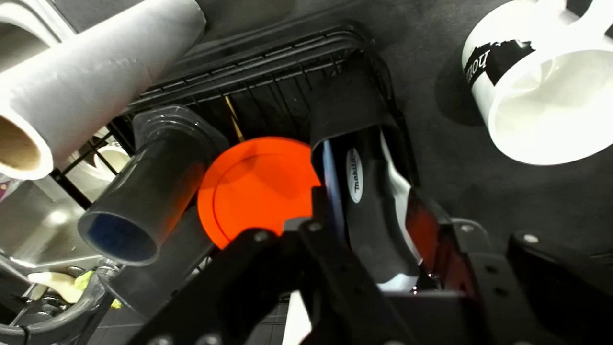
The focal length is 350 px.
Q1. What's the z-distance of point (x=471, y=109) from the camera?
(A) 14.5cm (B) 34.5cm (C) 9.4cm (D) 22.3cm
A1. (B)

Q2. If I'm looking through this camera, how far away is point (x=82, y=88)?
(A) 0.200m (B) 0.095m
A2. (A)

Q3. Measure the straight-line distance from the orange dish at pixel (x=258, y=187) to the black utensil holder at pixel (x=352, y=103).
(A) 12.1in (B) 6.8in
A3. (B)

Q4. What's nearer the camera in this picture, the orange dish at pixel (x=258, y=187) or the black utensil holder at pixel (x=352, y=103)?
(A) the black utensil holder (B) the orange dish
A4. (A)

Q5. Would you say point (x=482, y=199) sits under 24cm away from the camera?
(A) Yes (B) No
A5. (B)

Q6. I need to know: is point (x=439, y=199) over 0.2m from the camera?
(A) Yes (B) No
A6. (A)

